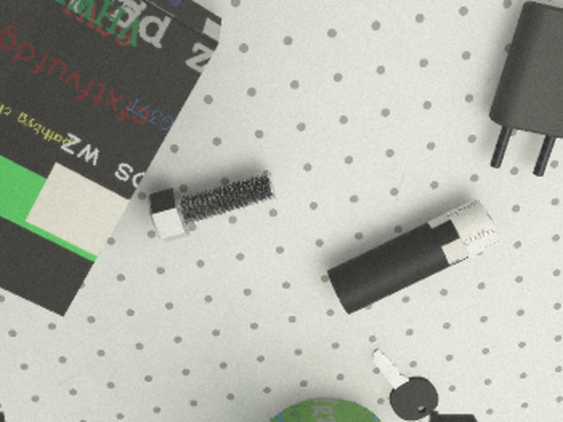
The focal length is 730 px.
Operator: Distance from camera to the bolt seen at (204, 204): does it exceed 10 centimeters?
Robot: yes
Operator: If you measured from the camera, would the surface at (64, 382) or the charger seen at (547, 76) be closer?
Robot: Going with the charger seen at (547, 76).
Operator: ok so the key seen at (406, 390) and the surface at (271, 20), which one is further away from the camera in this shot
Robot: The key seen at (406, 390) lies farther out.
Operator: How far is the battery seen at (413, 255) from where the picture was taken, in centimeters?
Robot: I'd estimate 30 centimeters.
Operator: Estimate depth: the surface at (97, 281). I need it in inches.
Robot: Maybe 12 inches.
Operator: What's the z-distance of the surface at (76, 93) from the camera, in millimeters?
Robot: Roughly 216 millimeters.
